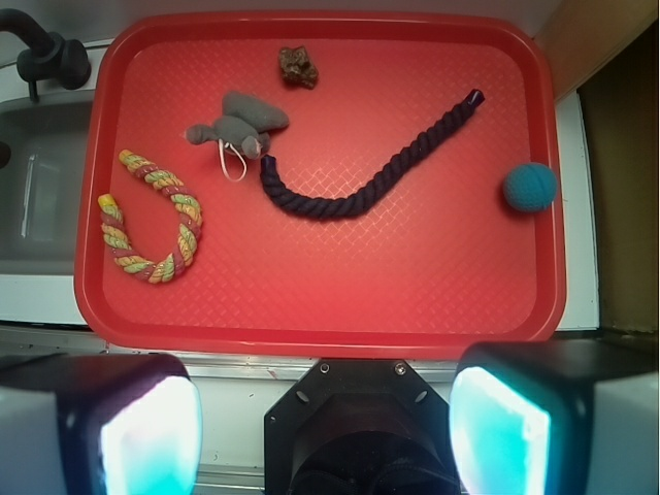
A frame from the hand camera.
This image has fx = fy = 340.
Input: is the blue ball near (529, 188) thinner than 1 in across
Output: nope
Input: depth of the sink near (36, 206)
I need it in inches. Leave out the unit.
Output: 11.7
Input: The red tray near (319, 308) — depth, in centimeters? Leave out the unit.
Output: 28.1
